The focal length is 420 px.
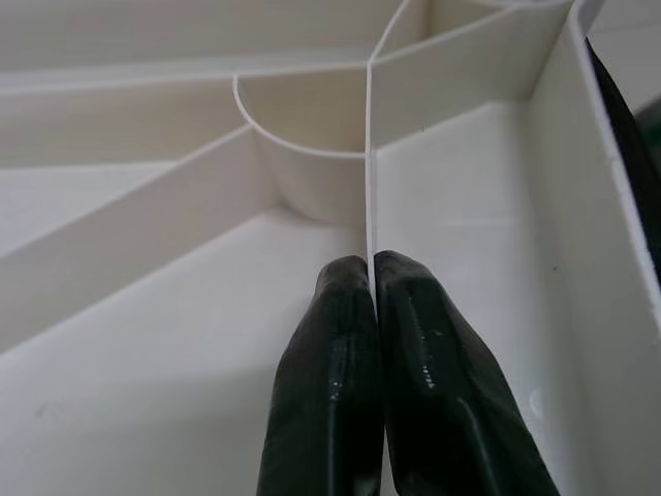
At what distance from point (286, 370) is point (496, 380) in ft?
0.105

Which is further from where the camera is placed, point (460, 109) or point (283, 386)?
point (460, 109)

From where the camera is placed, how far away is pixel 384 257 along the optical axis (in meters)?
0.089

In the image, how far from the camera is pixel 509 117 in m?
0.135

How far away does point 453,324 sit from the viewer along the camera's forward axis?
6.6cm

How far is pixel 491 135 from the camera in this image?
13.6cm

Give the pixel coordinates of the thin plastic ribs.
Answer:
[368,155]

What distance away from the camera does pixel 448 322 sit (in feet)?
0.213

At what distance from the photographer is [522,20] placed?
125mm

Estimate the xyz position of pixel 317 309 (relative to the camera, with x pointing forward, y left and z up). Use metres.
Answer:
(0.072, 0.003, -0.011)

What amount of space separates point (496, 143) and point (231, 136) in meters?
0.086

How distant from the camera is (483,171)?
13.4cm

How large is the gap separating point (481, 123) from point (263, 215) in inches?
3.13

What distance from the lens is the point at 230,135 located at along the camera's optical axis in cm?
13.8

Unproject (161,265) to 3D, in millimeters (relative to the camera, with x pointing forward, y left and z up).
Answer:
(150, 62, -6)

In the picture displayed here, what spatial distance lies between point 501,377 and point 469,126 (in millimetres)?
96

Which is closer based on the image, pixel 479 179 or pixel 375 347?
pixel 375 347
